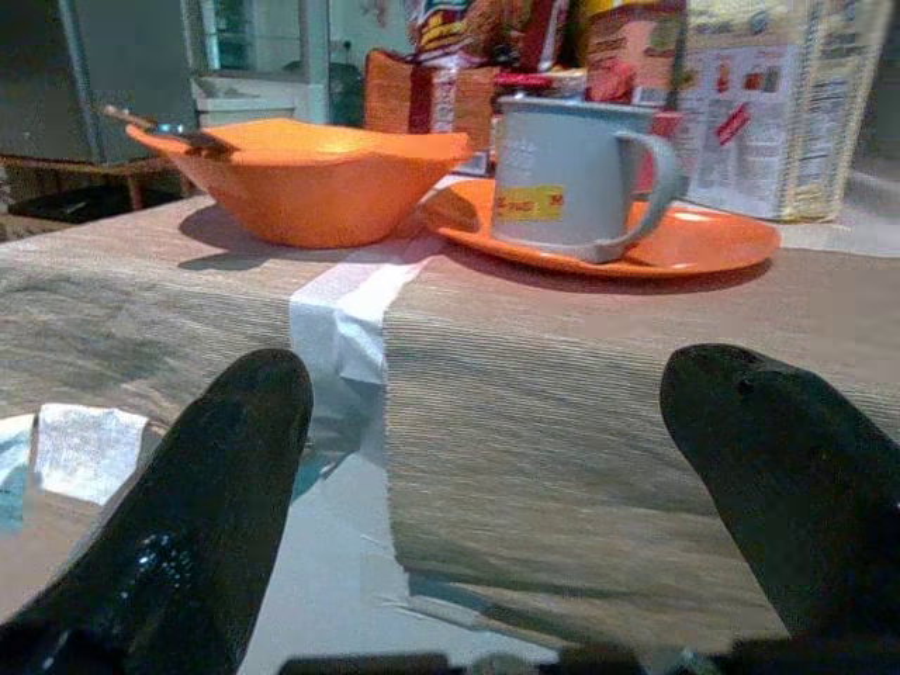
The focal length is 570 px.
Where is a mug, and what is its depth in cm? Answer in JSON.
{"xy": [570, 155], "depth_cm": 28.4}
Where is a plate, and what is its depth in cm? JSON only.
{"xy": [695, 242], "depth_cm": 36.6}
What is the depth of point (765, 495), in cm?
7.7
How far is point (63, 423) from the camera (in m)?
0.322
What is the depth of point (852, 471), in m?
0.063
